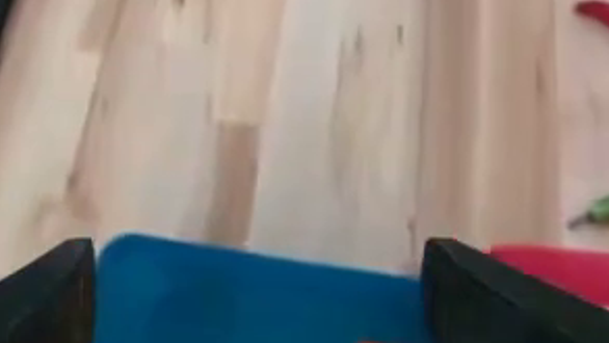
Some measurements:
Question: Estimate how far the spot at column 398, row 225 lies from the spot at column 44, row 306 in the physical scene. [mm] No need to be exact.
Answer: 339 mm

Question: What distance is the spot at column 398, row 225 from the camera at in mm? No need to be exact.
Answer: 406 mm

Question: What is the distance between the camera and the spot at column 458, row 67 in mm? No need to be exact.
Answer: 443 mm

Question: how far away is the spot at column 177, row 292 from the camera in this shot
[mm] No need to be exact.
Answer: 403 mm

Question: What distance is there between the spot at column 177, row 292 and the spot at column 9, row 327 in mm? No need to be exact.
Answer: 340 mm

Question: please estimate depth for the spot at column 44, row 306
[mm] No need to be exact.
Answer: 78 mm

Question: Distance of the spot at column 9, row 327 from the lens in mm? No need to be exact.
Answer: 71 mm

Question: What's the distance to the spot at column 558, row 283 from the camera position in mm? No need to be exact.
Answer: 342 mm

